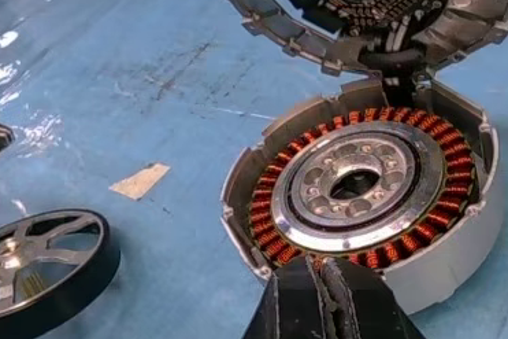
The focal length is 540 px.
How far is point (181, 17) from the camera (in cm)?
38.1
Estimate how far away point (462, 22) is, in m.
0.16
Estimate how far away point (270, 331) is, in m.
0.07
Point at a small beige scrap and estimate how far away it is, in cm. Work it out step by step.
Pixel: (134, 185)
Endpoints: (122, 194), (169, 168)
Apparent span = √((169 − 122)² + (194 − 168)²) = 54 px
Real span ≈ 2.8 cm
Depth = focal length × real span / apparent span = 540 × 2.8 / 54 = 28.0 cm
